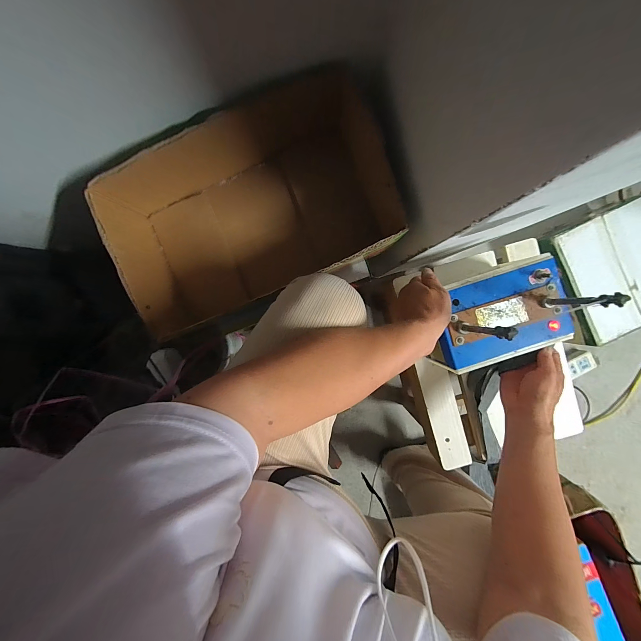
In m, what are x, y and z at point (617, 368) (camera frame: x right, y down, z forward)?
(0.844, 0.136, 0.769)

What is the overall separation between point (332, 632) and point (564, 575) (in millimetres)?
304

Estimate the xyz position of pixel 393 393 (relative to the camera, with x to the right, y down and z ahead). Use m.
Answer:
(0.208, 0.209, 0.776)

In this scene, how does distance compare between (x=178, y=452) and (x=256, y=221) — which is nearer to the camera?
(x=178, y=452)

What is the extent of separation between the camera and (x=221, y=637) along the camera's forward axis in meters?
0.115

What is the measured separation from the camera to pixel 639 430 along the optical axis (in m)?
0.776

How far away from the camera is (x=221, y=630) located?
0.385ft

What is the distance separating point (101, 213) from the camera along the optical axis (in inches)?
14.94

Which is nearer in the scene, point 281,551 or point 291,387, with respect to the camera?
point 281,551

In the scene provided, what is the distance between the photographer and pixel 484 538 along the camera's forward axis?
0.351 meters

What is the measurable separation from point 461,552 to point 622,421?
2.604ft

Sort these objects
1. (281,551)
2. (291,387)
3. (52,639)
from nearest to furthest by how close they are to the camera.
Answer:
(52,639) < (281,551) < (291,387)

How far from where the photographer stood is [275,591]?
0.148m

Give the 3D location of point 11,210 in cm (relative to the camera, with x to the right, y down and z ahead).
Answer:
(-54.6, -19.5, 47.8)

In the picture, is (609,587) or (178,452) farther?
(609,587)

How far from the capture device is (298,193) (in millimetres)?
468

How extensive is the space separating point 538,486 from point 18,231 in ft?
3.124

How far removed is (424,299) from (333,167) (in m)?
0.274

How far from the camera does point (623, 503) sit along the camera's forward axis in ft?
2.595

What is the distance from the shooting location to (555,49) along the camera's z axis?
0.313 meters

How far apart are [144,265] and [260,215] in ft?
0.665

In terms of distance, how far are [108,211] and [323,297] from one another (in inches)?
13.89

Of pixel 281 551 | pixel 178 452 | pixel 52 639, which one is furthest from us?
pixel 281 551
